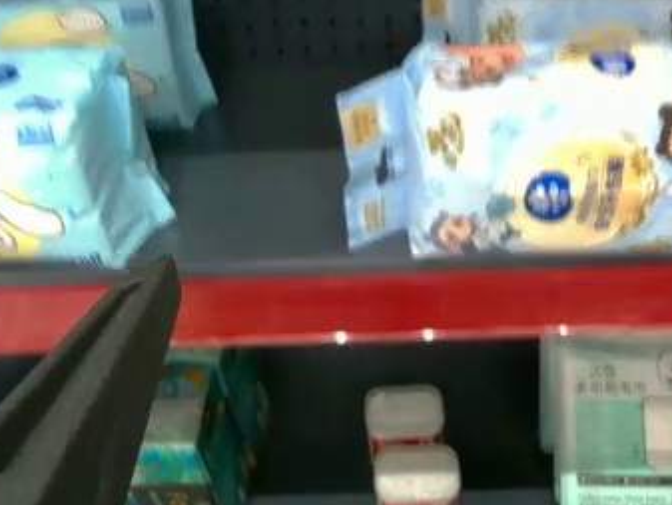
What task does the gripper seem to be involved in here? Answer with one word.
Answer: Picking
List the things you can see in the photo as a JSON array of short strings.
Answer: ["light blue soft packages", "dark shelves", "red shelf edge", "white-lidded containers", "teal box", "pale green and white package", "dark gripper finger"]
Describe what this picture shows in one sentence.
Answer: A dark gripper finger reaches in front of store-style shelves with a red edge, holding light blue soft packs above and boxes and white-lidded containers below.
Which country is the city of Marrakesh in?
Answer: Morocco
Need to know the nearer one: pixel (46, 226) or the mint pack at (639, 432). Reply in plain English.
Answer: The closer one is pixel (46, 226).
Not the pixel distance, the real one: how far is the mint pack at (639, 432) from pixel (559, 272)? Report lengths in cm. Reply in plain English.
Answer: Roughly 37.4cm in a straight line.
